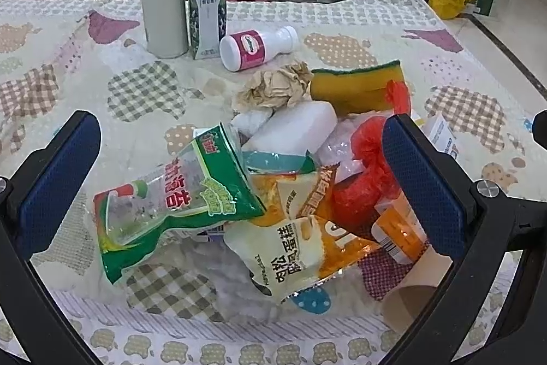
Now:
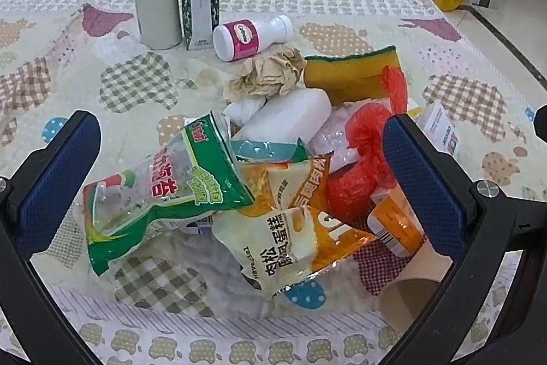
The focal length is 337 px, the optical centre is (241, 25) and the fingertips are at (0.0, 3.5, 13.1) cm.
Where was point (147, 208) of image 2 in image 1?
[161, 219]
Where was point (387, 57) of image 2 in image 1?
[391, 71]
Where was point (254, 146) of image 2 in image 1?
[264, 158]
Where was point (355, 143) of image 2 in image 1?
[360, 154]
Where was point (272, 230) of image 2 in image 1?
[282, 239]
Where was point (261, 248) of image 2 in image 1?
[271, 257]
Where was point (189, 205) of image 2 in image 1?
[203, 215]
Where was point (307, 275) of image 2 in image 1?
[315, 282]
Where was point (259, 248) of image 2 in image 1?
[269, 257]
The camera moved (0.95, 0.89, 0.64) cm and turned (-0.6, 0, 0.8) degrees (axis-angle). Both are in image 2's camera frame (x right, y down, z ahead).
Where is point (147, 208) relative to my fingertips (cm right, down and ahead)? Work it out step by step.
In image 1: (161, 219)
Lens distortion: too large to triangulate
Estimated depth ≈ 18.4 cm
Right of the camera ≈ -5.9 cm
Down from the camera ≈ 11.5 cm
Offset = (right, down, depth) − fingertips = (-5.9, 11.5, 18.4) − (0.0, 3.5, 13.1) = (-5.9, 8.0, 5.3) cm
Would closing now pinch that exact spot? no
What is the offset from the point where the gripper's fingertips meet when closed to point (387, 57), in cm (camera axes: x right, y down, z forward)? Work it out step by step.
In image 1: (391, 71)
Lens distortion: too large to triangulate
Estimated depth ≈ 30.1 cm
Right of the camera ≈ 14.0 cm
Down from the camera ≈ 3.1 cm
Offset = (right, down, depth) − fingertips = (14.0, 3.1, 30.1) − (0.0, 3.5, 13.1) = (14.0, -0.4, 17.0) cm
Would closing now pinch that exact spot? no
